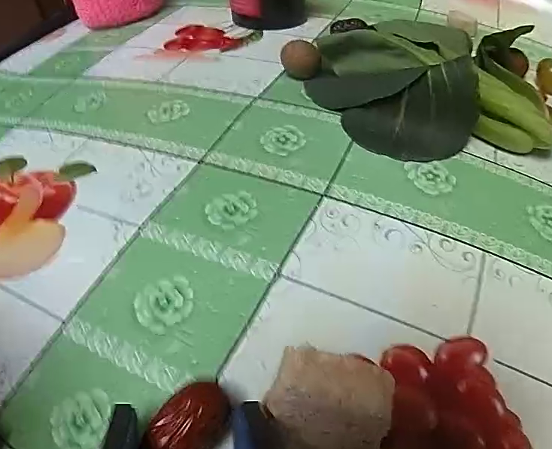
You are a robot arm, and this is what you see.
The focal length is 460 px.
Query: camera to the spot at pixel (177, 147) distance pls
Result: Approx. 21.8 centimeters.
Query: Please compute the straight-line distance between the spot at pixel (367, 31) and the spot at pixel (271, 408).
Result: Approx. 20.2 centimeters.
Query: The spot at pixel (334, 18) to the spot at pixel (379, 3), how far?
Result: Approx. 6.0 centimeters.
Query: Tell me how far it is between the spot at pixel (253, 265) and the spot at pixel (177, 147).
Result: Approx. 8.5 centimeters.
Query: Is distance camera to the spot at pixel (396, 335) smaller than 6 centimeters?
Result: No.
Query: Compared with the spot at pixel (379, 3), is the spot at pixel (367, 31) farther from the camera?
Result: No.
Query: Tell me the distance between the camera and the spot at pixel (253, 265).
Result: Approx. 16.4 centimeters.
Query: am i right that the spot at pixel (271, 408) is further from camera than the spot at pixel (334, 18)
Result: No.
